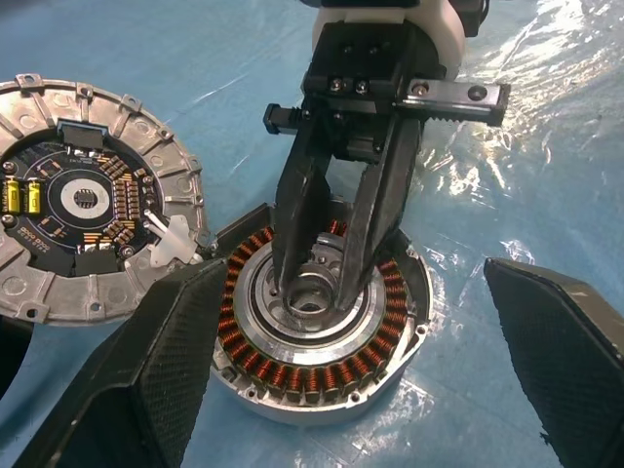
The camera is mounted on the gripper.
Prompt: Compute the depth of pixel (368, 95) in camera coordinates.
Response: Around 13.5 centimeters.

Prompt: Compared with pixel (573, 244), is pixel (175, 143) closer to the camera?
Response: Yes.

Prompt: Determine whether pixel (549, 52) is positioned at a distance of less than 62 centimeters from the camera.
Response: Yes.

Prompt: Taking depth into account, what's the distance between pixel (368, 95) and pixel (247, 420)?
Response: Around 13.4 centimeters.

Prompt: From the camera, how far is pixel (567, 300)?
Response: Around 6.9 centimeters.

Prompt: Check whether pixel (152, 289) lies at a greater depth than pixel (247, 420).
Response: No.

